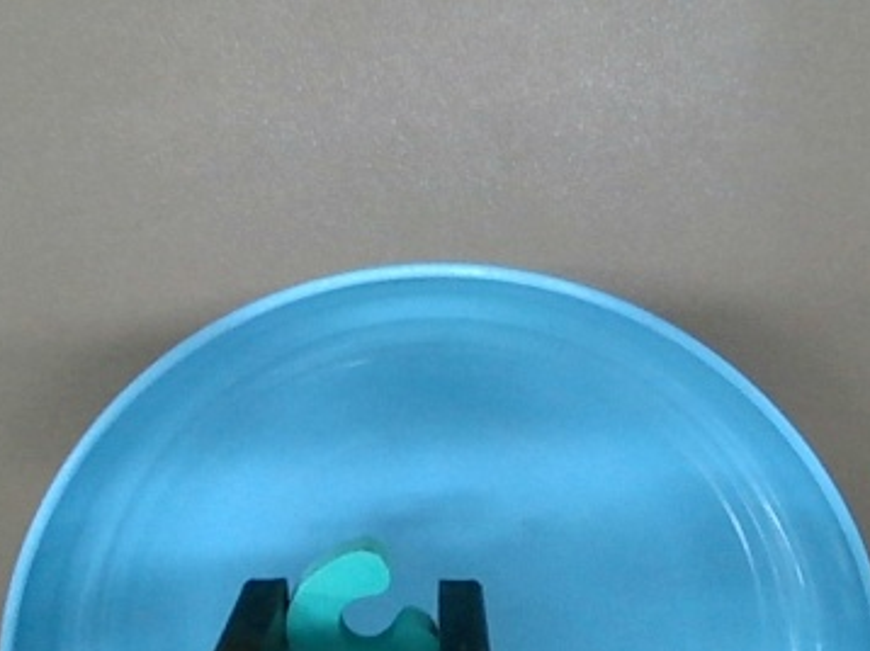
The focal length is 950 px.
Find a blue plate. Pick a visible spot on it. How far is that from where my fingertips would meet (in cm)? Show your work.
Where the fingertips would meet: pixel (359, 636), depth ~ 16.4 cm
Blue plate: pixel (511, 426), depth ~ 22.0 cm
Ahead = object depth - fingertip depth = 22.0 - 16.4 = 5.6 cm
Right of the fingertips ~ 3.2 cm
Down from the fingertips ~ -2.8 cm
Distance = sqrt(ahead**2 + right**2 + down**2) = sqrt(5.6**2 + 3.2**2 + (-2.8)**2) = 7.0 cm
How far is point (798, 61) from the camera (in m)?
0.22
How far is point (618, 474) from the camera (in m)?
0.22
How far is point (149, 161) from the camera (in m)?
0.23
